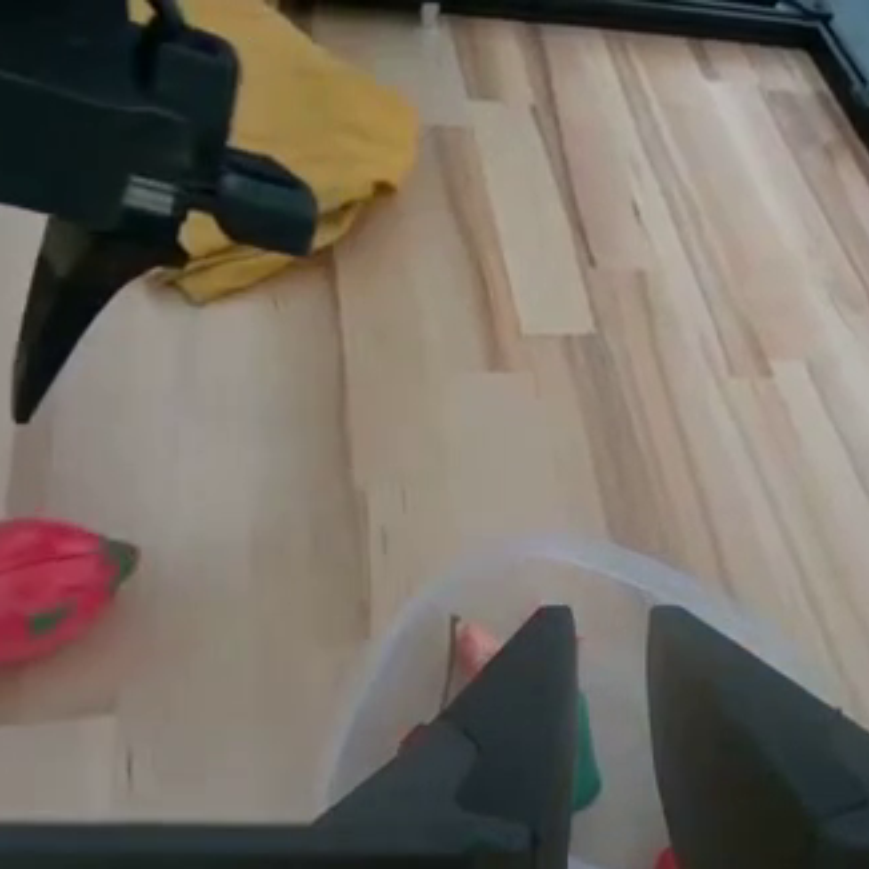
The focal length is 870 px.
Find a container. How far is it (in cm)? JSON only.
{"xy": [585, 574], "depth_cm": 38.5}
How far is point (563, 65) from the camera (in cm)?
61.0
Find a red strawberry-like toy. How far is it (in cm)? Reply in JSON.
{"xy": [22, 582], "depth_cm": 28.7}
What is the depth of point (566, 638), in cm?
9.6
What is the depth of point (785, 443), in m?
0.454
